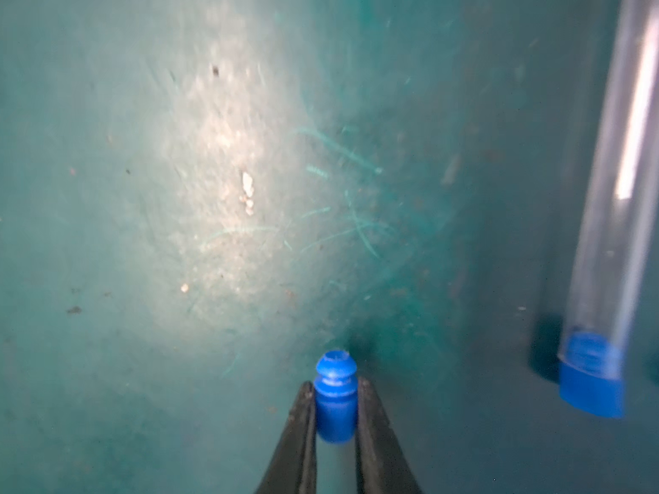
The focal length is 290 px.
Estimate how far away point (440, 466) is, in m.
0.109
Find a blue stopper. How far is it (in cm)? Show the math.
Location: (336, 382)
Endpoints: (315, 396), (357, 396)
Size in pixels = 357 - 315 = 42 px
Real size ~ 1.2 cm
Depth = focal length * real size / size in pixels = 290 * 1.2 / 42 = 8.3 cm
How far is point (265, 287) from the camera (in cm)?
10.6
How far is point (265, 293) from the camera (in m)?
0.107
